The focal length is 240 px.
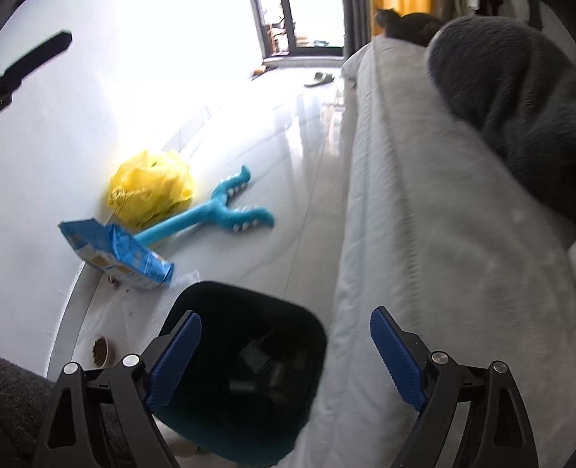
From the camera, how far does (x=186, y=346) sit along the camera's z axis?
0.293ft

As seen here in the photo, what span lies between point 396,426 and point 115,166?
3.367 ft

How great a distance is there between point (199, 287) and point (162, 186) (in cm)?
56.7

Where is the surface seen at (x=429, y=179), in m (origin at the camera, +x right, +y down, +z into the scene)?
(0.119, -0.047, 0.171)

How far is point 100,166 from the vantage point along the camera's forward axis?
64.7cm

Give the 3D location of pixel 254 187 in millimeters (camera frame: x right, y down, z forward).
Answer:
(-118, -162, 821)

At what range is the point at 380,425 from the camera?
87 mm

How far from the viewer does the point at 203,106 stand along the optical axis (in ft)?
3.81

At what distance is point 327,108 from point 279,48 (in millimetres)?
1301

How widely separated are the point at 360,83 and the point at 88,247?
95.7cm

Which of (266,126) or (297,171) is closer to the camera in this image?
(297,171)

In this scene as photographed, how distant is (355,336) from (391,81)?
41.1 centimetres

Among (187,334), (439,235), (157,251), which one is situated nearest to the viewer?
(187,334)

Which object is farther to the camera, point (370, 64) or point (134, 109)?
point (134, 109)

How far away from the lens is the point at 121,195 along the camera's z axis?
0.68 meters

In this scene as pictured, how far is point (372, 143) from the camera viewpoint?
28.9 cm

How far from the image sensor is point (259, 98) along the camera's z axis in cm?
128.4

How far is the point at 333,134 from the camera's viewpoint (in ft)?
3.15

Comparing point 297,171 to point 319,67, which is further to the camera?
point 319,67

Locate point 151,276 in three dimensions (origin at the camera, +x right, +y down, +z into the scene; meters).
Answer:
(-0.374, 0.114, 0.568)

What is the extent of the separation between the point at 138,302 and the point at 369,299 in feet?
2.35

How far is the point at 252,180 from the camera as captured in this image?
84.5 cm

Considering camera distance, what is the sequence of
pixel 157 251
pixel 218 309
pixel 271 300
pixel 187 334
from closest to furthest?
pixel 187 334
pixel 271 300
pixel 218 309
pixel 157 251
